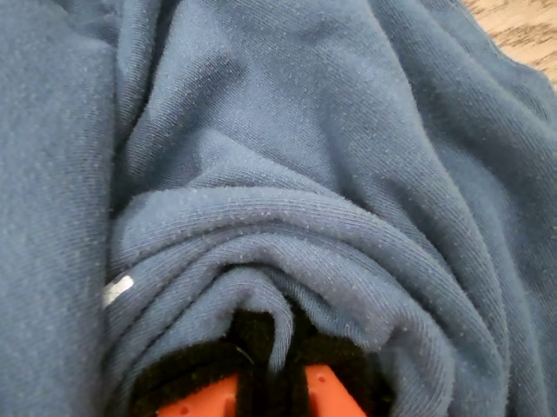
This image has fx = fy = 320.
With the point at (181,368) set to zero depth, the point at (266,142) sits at 0.9 inches.
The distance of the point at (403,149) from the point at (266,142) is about 1.6 inches.
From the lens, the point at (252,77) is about 4.2 inches away.
